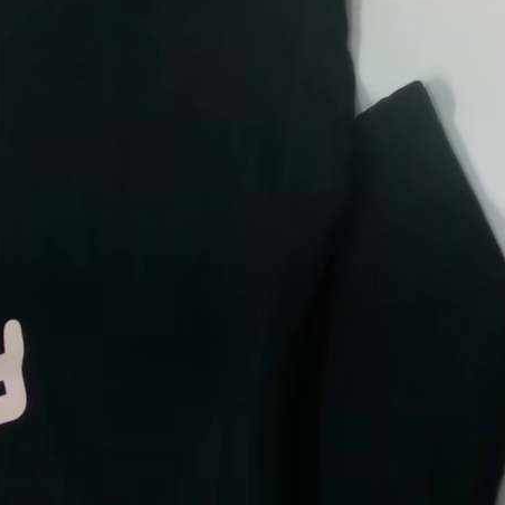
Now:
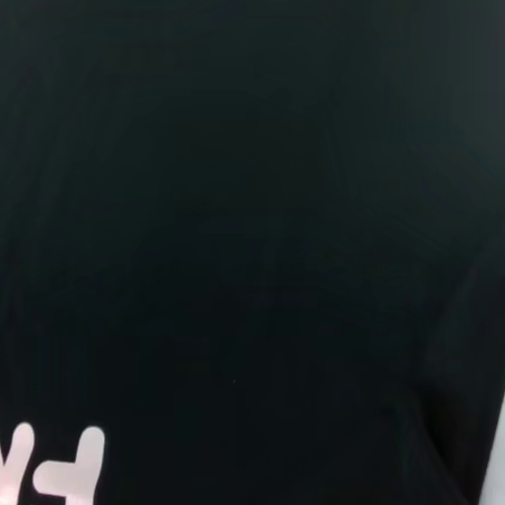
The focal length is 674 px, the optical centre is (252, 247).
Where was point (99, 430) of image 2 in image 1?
[15, 321]
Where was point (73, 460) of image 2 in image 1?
[3, 351]
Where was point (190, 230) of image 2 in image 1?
[46, 134]
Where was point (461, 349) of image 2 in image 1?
[256, 146]
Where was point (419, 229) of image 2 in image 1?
[212, 59]
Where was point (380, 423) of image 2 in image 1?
[209, 231]
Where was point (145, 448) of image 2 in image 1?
[50, 321]
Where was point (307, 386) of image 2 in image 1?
[154, 224]
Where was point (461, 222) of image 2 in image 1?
[242, 39]
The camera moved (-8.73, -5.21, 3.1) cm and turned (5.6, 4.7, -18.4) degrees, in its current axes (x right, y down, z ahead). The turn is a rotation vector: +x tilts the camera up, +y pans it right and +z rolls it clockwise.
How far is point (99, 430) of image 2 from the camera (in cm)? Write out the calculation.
Match in image 1: (15, 321)
Lens distortion: small
Without the rotation = (15, 321) rotated by (-5.6, -4.7, 18.4) degrees = (-74, 299)
Parallax in x = -74 − 99 = -173 px
Pixels from centre = -74 − 252 = -326 px
Depth = (focal length × move right − pixels from centre × move ahead) ÷ parallax = (674 × (-8.73) − (-326) × 3.1) ÷ (-173) = (-5884.02 − (-1010.6)) ÷ (-173) = -4873.42 ÷ (-173) = 28.2 cm
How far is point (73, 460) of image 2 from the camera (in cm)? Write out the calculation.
Match in image 1: (3, 351)
Lens distortion: small
Without the rotation = (3, 351) rotated by (-5.6, -4.7, 18.4) degrees = (-98, 325)
Parallax in x = -98 − 73 = -171 px
Pixels from centre = -98 − 252 = -350 px
Depth = (focal length × move right − pixels from centre × move ahead) ÷ parallax = (674 × (-8.73) − (-350) × 3.1) ÷ (-171) = (-5884.02 − (-1085)) ÷ (-171) = -4799.02 ÷ (-171) = 28.1 cm
